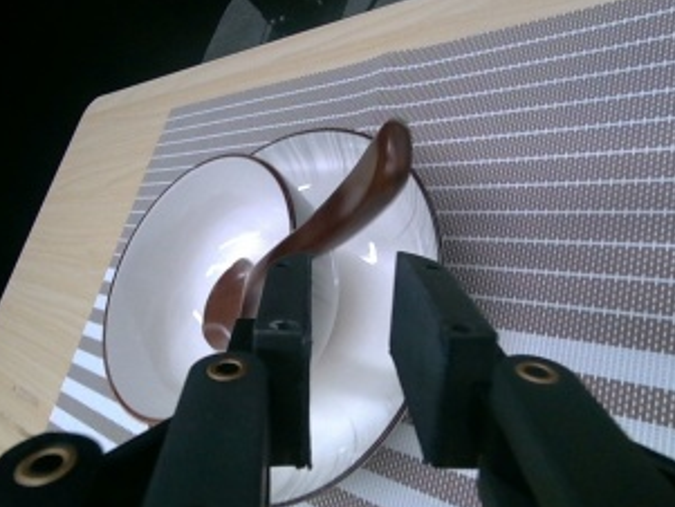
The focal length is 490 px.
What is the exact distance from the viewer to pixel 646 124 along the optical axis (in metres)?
0.195

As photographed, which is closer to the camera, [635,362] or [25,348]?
[635,362]

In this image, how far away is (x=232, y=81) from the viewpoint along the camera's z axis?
384 mm

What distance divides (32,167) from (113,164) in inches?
20.45

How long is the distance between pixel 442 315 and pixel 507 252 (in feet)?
0.453

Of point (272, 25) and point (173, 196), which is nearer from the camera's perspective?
point (173, 196)

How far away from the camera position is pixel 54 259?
0.454 metres

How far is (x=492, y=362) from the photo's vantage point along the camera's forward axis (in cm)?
7.5

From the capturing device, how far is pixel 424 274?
0.094 m

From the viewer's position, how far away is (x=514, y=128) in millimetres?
226

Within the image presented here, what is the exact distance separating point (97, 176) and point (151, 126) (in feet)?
0.272

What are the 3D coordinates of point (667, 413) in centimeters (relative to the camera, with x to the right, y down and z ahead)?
(10.3, 5.0, 15.9)

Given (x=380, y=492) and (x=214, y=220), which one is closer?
(x=380, y=492)

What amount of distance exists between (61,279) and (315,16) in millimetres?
1301

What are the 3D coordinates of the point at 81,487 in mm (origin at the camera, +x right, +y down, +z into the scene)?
(-28, 25, 51)

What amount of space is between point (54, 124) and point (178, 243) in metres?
0.859

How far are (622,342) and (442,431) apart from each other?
0.407 feet

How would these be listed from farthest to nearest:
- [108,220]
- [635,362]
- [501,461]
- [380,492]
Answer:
[108,220], [380,492], [635,362], [501,461]

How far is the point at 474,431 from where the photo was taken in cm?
7.8

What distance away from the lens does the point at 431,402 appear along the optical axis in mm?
80

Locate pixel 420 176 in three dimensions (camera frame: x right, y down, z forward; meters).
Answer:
(0.041, -0.038, 0.246)

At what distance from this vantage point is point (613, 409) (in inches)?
6.56

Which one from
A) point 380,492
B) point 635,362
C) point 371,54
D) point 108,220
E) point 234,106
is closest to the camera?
point 635,362
